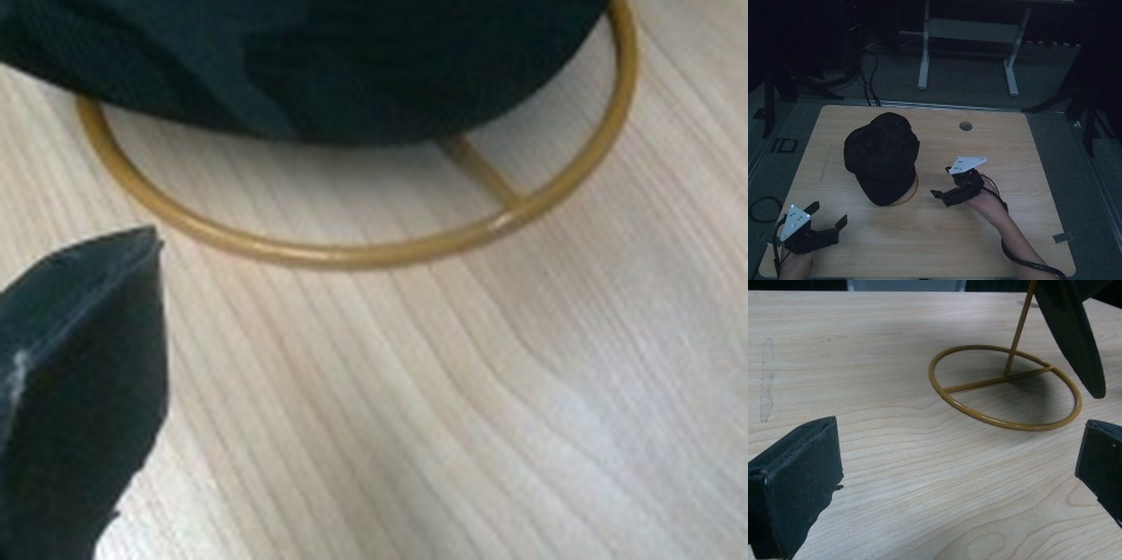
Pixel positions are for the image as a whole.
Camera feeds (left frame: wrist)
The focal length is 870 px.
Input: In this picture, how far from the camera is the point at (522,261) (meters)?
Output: approx. 0.209m
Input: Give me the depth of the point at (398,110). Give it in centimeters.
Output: approx. 18.4cm
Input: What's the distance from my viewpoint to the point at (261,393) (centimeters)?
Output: approx. 19.4cm
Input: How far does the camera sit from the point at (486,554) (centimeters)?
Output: approx. 17.4cm
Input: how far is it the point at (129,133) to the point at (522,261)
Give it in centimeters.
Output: approx. 10.9cm
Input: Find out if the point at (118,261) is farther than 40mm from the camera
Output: yep
